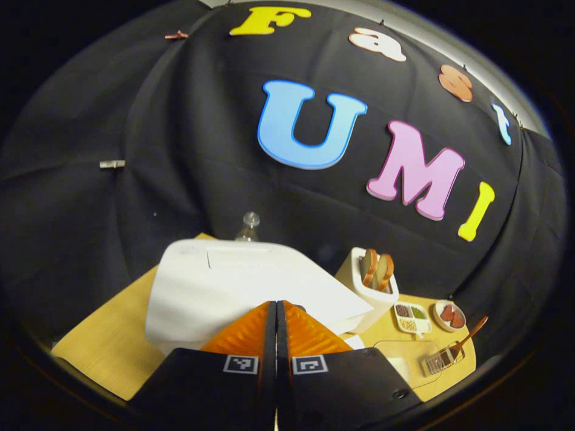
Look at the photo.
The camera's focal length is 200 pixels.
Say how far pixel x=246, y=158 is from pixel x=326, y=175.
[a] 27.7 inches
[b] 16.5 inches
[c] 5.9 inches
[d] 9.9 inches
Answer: d
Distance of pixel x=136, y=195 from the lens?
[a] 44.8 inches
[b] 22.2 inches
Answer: b
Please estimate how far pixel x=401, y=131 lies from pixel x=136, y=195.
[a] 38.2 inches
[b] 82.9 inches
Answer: a
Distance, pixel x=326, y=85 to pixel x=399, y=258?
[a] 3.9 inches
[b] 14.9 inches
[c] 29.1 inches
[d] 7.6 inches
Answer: c
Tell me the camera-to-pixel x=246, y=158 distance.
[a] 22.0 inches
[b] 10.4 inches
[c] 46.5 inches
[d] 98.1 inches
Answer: a
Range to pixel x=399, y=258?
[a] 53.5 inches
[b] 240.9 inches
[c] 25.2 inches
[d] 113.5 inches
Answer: c
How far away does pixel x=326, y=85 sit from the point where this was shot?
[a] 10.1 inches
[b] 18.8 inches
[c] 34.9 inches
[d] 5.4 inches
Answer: b
